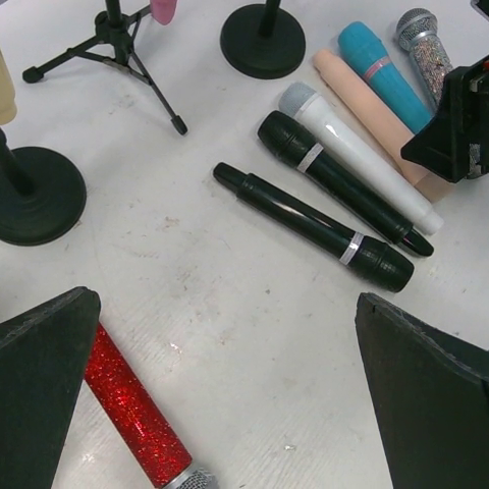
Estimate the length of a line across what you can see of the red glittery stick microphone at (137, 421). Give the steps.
Real span ≈ 3.7 cm
Edges: (120, 434), (156, 407)
Apparent span = √((156 − 120)² + (434 − 407)²) = 45 px
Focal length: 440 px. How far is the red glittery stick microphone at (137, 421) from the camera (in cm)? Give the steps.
Distance from the camera = focal length × real span ÷ apparent span = 440 × 3.7 ÷ 45 = 36.2 cm
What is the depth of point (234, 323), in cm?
45.2
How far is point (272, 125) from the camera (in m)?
0.487
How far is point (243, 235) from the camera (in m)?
0.483
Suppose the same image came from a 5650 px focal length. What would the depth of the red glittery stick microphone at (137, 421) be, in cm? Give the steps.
Distance from the camera = focal length × real span ÷ apparent span = 5650 × 3.7 ÷ 45 = 464.6 cm
